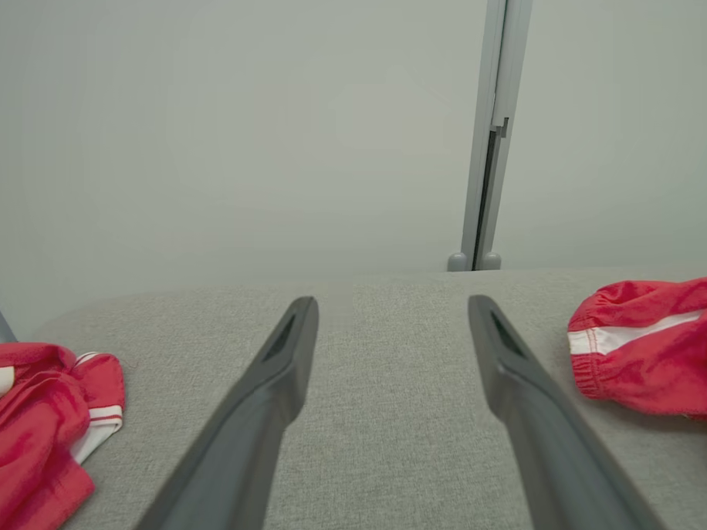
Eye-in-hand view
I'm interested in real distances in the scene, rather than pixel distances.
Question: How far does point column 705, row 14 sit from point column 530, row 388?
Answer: 34.4 inches

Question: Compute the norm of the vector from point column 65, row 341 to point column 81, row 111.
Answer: 17.9 inches

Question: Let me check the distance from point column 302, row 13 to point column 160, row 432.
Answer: 23.6 inches

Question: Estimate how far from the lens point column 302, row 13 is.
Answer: 23.4 inches

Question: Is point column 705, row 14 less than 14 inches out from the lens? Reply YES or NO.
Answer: NO

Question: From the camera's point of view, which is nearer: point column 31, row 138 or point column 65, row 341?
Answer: point column 65, row 341

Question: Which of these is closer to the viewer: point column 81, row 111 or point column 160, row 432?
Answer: point column 160, row 432

